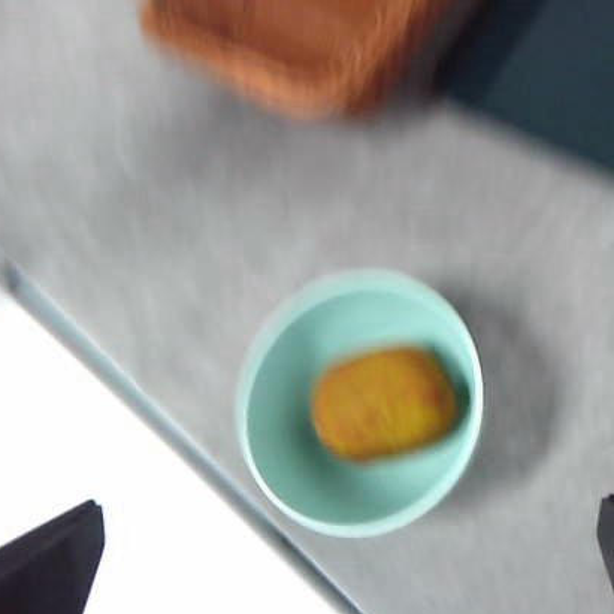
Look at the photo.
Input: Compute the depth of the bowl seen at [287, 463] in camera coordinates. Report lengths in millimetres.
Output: 328 mm
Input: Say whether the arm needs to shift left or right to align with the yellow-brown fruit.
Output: Right
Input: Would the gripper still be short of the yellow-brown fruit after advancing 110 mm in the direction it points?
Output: Yes
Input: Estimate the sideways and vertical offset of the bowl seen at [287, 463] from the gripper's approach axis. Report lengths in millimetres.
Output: 32 mm left, 95 mm down
